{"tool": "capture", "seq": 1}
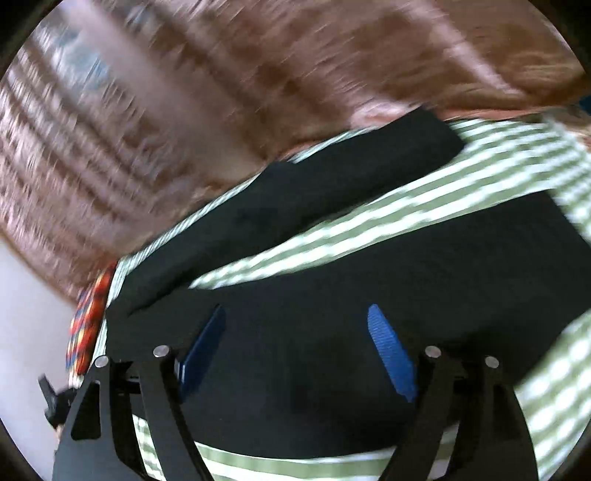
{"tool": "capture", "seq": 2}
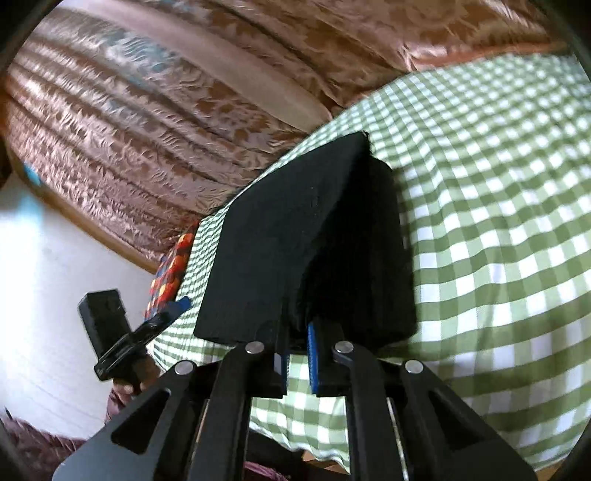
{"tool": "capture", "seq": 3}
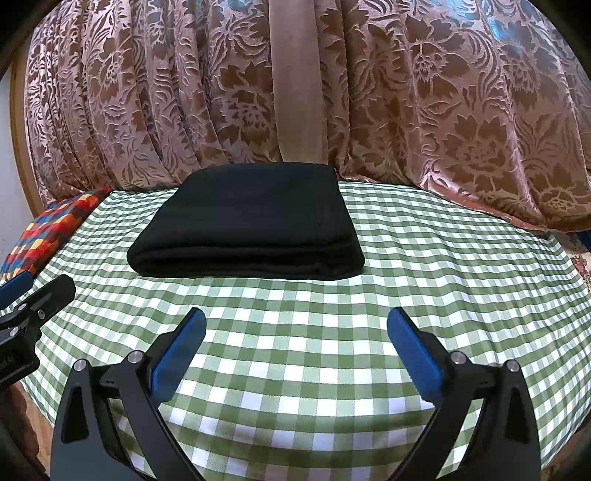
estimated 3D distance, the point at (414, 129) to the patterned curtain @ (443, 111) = 0.077 meters
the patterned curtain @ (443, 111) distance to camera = 0.306 meters
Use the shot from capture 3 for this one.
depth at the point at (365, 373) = 0.162 meters
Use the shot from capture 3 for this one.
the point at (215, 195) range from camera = 0.313 meters
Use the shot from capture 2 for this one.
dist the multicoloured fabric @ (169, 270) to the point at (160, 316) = 0.609 meters
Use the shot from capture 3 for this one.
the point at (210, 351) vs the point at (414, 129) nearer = The point at (210, 351)
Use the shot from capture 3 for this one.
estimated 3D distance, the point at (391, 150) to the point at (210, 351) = 0.474 meters
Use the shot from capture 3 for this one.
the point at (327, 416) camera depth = 0.133 meters
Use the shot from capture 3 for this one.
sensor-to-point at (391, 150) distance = 0.418 meters
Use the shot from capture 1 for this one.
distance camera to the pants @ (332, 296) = 0.197 meters
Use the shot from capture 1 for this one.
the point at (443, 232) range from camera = 0.175 meters
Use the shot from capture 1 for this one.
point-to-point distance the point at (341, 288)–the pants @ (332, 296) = 0.010 meters
